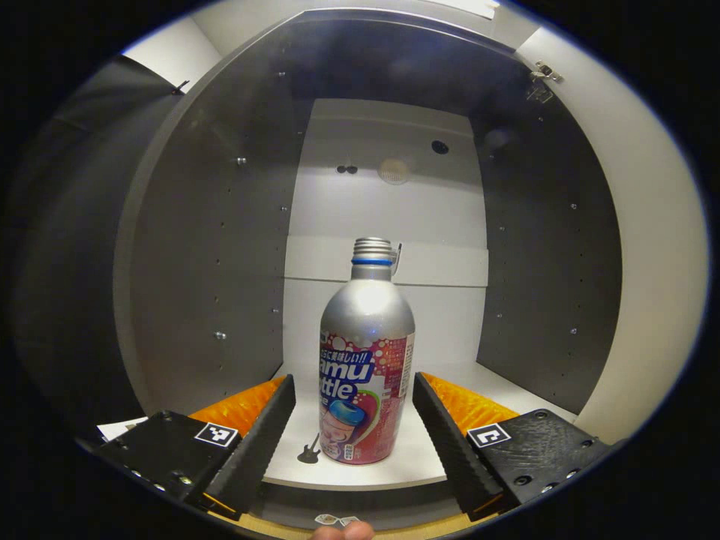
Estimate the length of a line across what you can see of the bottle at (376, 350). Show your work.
Real size ≈ 5.0 cm
Opposite edges: (319, 349), (412, 352)
Size in pixels = √((412 - 319)² + (352 - 349)²) = 93 px
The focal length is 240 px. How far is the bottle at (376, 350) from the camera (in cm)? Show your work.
Distance = focal length × real size / size in pixels = 240 × 5.0 / 93 = 12.9 cm
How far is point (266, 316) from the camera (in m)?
0.279
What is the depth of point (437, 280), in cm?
36.2
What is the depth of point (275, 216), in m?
0.289
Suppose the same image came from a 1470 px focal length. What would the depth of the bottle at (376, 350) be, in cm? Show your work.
Distance = focal length × real size / size in pixels = 1470 × 5.0 / 93 = 79.0 cm
